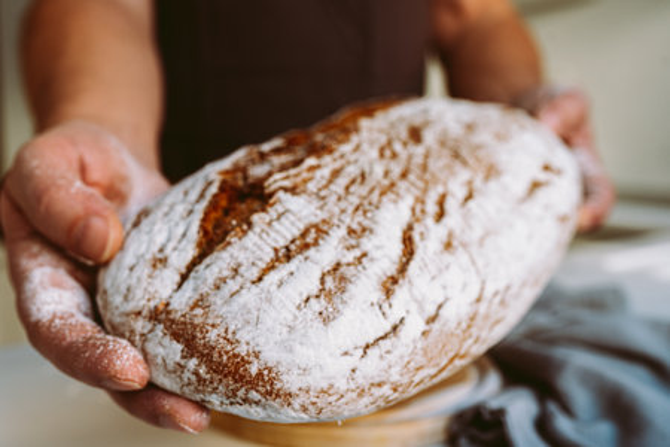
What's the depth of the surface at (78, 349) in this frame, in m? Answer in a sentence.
The surface at (78, 349) sits 0.490 m from the camera.
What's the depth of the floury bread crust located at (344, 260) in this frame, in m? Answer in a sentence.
The floury bread crust located at (344, 260) sits 0.504 m from the camera.
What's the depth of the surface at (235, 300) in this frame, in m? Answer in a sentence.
The surface at (235, 300) sits 0.490 m from the camera.
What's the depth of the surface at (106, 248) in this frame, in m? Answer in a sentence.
The surface at (106, 248) sits 0.524 m from the camera.
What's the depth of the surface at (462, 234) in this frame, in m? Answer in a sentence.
The surface at (462, 234) sits 0.535 m from the camera.
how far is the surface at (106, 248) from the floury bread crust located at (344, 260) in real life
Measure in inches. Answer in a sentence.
The surface at (106, 248) lies at a distance from the floury bread crust located at (344, 260) of about 5.3 in.
